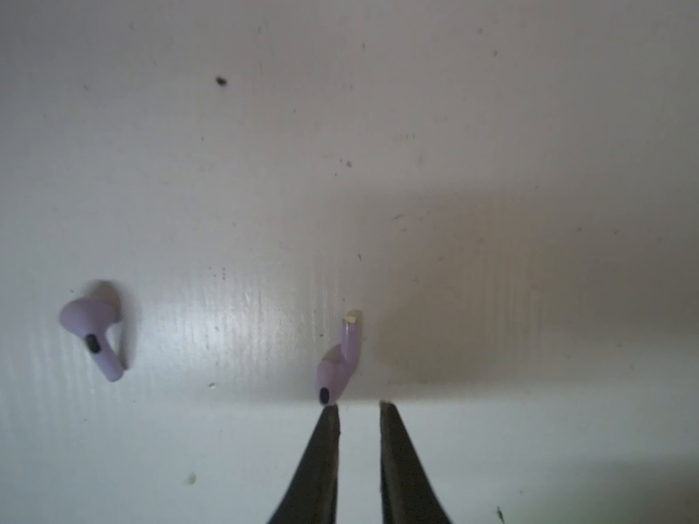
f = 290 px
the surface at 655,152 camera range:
11.1 centimeters
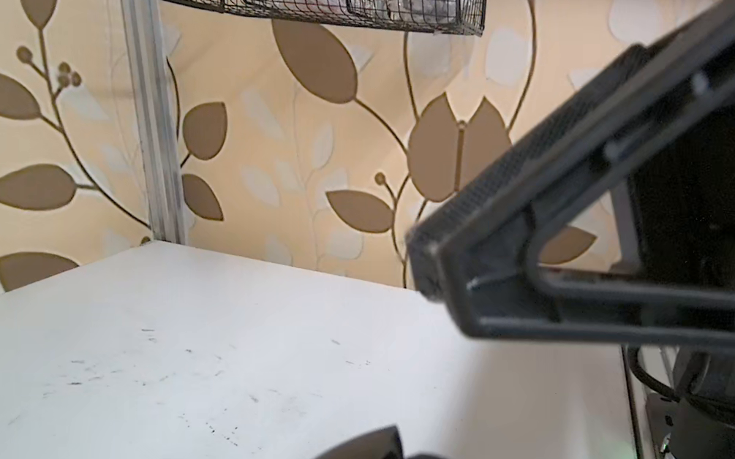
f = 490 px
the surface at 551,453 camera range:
37.0 centimeters
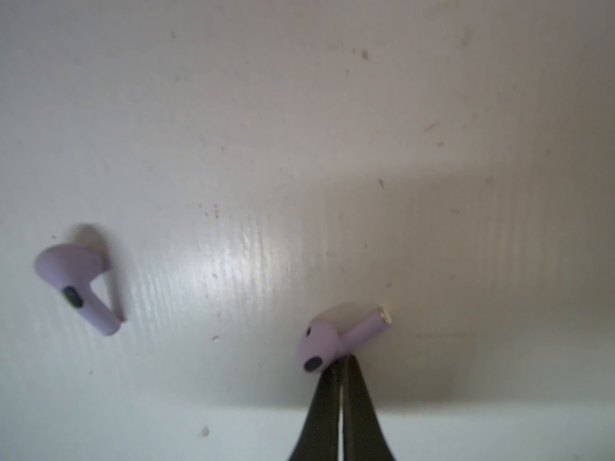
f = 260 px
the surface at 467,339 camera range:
8.8 centimeters
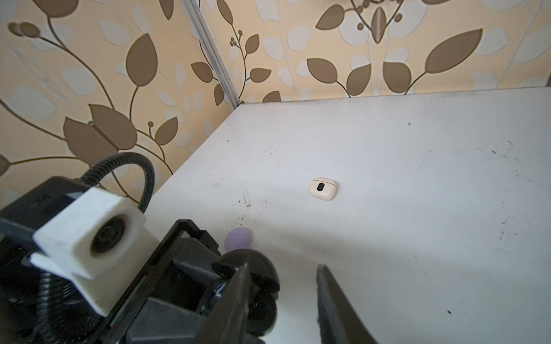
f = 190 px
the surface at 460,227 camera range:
29.3 centimeters
